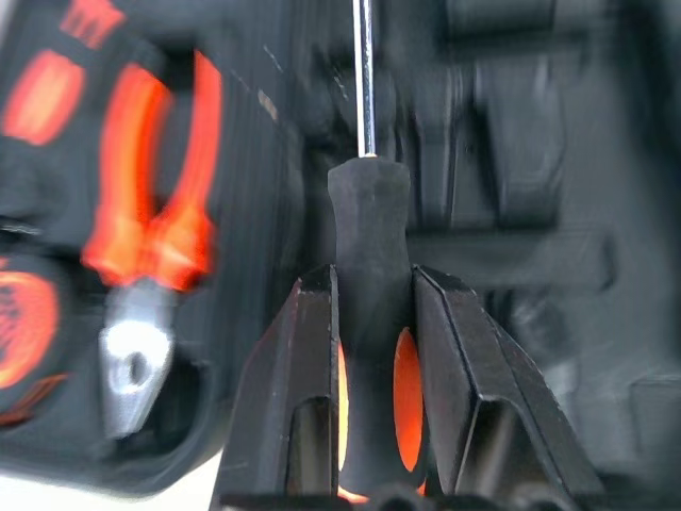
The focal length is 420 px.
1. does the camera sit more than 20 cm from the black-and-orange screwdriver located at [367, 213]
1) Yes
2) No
2
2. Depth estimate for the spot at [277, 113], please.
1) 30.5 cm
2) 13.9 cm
2
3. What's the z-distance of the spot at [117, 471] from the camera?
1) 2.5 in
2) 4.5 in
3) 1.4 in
2
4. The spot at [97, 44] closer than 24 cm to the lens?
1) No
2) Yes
2
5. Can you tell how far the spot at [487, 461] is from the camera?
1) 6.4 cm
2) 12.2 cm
1
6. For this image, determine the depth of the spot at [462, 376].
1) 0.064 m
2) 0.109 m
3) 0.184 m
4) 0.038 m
1
